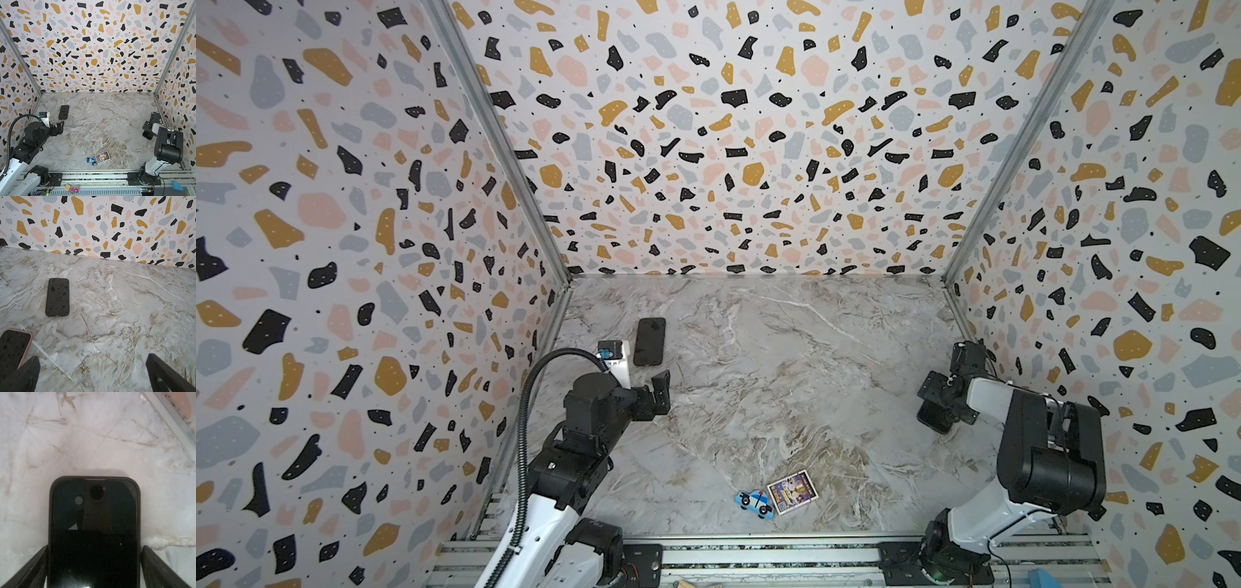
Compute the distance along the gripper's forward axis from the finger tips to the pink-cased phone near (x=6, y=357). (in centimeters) 11.3 cm
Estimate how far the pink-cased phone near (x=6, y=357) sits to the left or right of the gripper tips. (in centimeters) Left 19.9 cm
